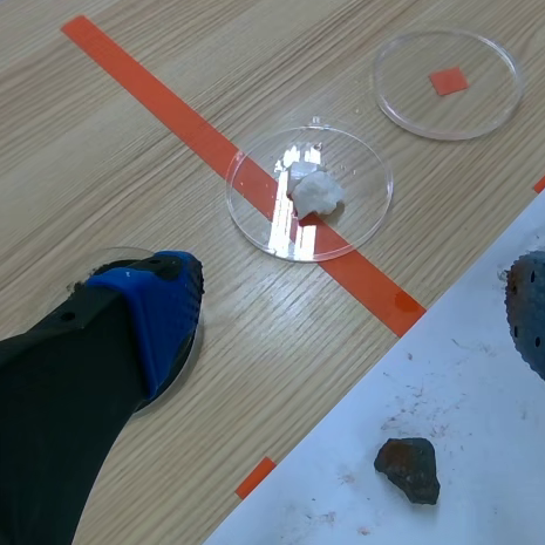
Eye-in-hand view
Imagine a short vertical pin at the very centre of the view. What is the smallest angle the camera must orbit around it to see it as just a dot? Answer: 25°.
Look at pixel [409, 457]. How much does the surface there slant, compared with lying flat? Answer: 25°.
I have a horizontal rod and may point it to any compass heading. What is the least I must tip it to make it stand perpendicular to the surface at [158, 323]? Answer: 8°.
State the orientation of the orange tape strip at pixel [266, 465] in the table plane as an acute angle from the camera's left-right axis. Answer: 42°.
